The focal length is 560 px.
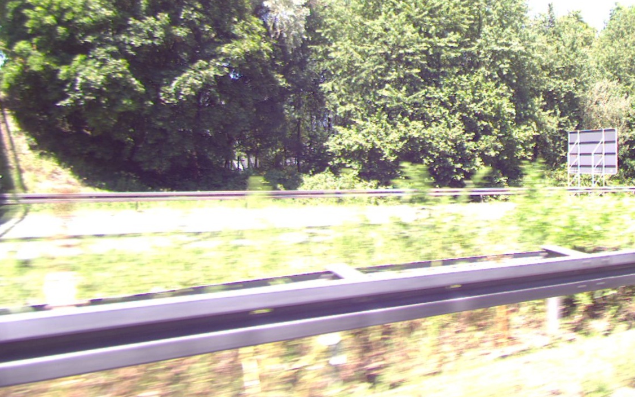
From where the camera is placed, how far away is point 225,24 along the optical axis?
27.7m

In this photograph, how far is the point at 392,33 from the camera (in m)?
32.6

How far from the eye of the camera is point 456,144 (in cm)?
3126

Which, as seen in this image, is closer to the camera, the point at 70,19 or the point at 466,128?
the point at 70,19

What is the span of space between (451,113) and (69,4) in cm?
1991

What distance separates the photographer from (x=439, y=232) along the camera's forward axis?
464cm

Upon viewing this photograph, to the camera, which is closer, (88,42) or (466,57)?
(88,42)

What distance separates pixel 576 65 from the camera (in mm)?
38190

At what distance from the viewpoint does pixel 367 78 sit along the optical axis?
34750mm

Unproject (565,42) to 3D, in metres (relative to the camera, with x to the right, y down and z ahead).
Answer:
(18.87, -11.34, 39.48)

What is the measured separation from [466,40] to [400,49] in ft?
18.1

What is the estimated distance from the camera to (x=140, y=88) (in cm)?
2575

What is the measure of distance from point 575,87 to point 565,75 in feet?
9.57

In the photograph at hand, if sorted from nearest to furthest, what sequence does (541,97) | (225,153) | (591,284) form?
(591,284) < (225,153) < (541,97)

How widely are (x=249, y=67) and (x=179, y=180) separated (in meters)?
6.62

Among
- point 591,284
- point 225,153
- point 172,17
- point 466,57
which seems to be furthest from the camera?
point 466,57

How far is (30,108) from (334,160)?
15.1 m

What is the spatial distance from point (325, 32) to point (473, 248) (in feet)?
101

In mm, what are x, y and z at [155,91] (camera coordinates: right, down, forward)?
(-7513, -4864, 27089)

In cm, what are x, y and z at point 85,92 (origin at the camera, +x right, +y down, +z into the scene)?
(-953, -429, 2438)

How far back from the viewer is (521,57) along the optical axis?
116 ft

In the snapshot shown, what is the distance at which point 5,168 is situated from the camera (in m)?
24.4

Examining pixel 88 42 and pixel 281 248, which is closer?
pixel 281 248
